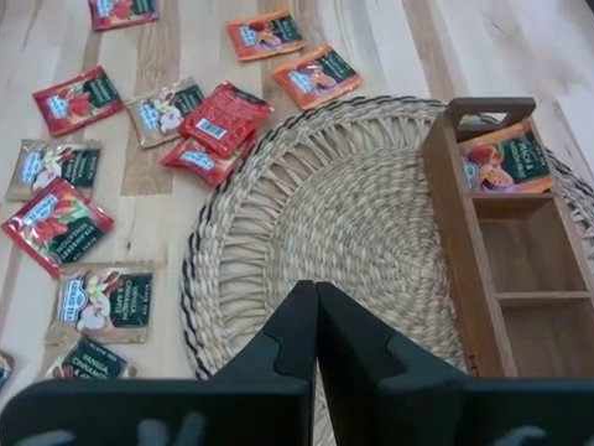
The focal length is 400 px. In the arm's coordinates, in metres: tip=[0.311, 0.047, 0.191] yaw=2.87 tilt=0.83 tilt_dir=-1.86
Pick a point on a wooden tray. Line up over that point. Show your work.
Wooden tray: at (531, 317)
Going straight down, the gripper lands at: (287, 378)
Error right in the image: about 0.185 m
Error up in the image: about 0.041 m
Image right, in the arm's axes = (cos(yaw), sin(yaw)) = (cos(2.87), sin(2.87)) = (-0.963, 0.268)
Image up, in the arm's axes = (-sin(yaw), cos(yaw)) = (-0.268, -0.963)
Move = error right * image right + error up * image up = 0.185 * (-0.963, 0.268) + 0.041 * (-0.268, -0.963) = (-0.189, 0.010) m
Target = tip + move = (0.311, 0.047) + (-0.189, 0.010) = (0.122, 0.057) m
Length of the move = sqrt((-0.189)^2 + 0.010^2) = 0.189 m
Lined up before the move (within 0.02 m)? 0.189 >= 0.02, so no
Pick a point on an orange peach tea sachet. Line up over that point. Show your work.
Orange peach tea sachet: at (317, 78)
Going straight down, the gripper lands at: (287, 378)
Error right in the image: about 0.036 m
Error up in the image: about 0.296 m
Image right, in the arm's axes = (cos(yaw), sin(yaw)) = (cos(2.87), sin(2.87)) = (-0.963, 0.268)
Image up, in the arm's axes = (-sin(yaw), cos(yaw)) = (-0.268, -0.963)
Move = error right * image right + error up * image up = 0.036 * (-0.963, 0.268) + 0.296 * (-0.268, -0.963) = (-0.114, -0.275) m
Target = tip + move = (0.311, 0.047) + (-0.114, -0.275) = (0.197, -0.228) m
Length of the move = sqrt((-0.114)^2 + (-0.275)^2) = 0.298 m
Lined up before the move (within 0.02 m)? 0.298 >= 0.02, so no
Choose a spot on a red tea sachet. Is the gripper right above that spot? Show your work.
Red tea sachet: at (81, 100)
Going straight down, the gripper lands at: (287, 378)
Error right in the image: about -0.205 m
Error up in the image: about 0.262 m
Image right, in the arm's axes = (cos(yaw), sin(yaw)) = (cos(2.87), sin(2.87)) = (-0.963, 0.268)
Image up, in the arm's axes = (-sin(yaw), cos(yaw)) = (-0.268, -0.963)
Move = error right * image right + error up * image up = -0.205 * (-0.963, 0.268) + 0.262 * (-0.268, -0.963) = (0.127, -0.307) m
Target = tip + move = (0.311, 0.047) + (0.127, -0.307) = (0.438, -0.260) m
Length of the move = sqrt(0.127^2 + (-0.307)^2) = 0.332 m
Lined up (within 0.02 m)? 0.332 >= 0.02, so no
